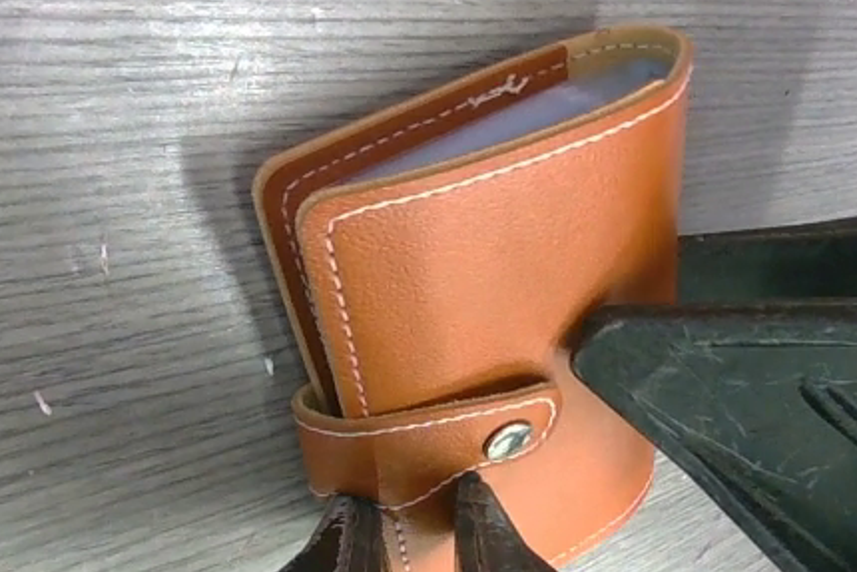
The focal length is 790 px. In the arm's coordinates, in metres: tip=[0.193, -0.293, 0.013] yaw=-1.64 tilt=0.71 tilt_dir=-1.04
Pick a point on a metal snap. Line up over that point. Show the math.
Metal snap: at (513, 435)
Where the gripper would land: (414, 500)
Offset right in the picture ≈ 0.012 m
Offset up in the picture ≈ 0.017 m
Picture right, in the arm's axes = (cos(yaw), sin(yaw)) = (cos(-1.64), sin(-1.64)) = (-0.069, -0.998)
Picture up, in the arm's axes = (-sin(yaw), cos(yaw)) = (0.998, -0.069)
Move = offset right · picture right + offset up · picture up = 0.012 · (-0.069, -0.998) + 0.017 · (0.998, -0.069) = (0.016, -0.013) m
New position = tip + move = (0.193, -0.293) + (0.016, -0.013) = (0.209, -0.306) m
Length of the move = √(0.016² + (-0.013)²) = 0.021 m
Lined up before the move (within 0.02 m)? 0.021 ≥ 0.02, so no
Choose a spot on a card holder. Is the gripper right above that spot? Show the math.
Card holder: at (445, 232)
Where the gripper would land: (414, 500)
Offset right in the picture ≈ -0.005 m, after correcting for the viewing angle (in raw pixels, the point is right of the landing spot)
Offset up in the picture ≈ 0.056 m
Picture right, in the arm's axes = (cos(yaw), sin(yaw)) = (cos(-1.64), sin(-1.64)) = (-0.069, -0.998)
Picture up, in the arm's axes = (-sin(yaw), cos(yaw)) = (0.998, -0.069)
Move = offset right · picture right + offset up · picture up = -0.005 · (-0.069, -0.998) + 0.056 · (0.998, -0.069) = (0.056, 0.001) m
New position = tip + move = (0.193, -0.293) + (0.056, 0.001) = (0.249, -0.292) m
Length of the move = √(0.056² + 0.001²) = 0.056 m
Lined up (within 0.02 m)? 0.056 ≥ 0.02, so no
